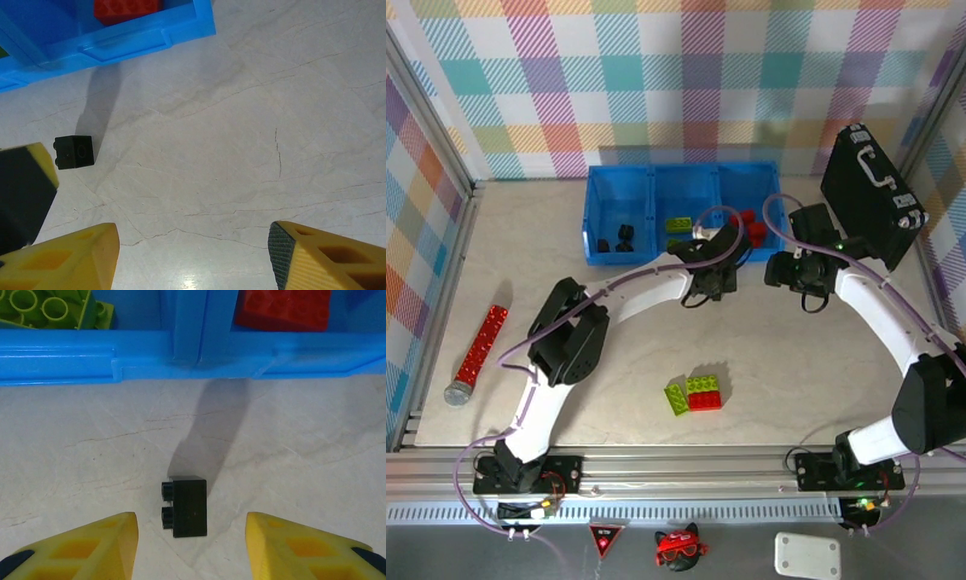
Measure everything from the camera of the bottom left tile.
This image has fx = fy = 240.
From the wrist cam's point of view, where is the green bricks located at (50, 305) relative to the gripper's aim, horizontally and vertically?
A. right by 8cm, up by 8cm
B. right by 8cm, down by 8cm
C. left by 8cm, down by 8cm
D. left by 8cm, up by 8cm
D.
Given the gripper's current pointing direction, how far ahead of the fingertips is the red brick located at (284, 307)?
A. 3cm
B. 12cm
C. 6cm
B.
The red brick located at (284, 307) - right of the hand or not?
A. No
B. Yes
B.
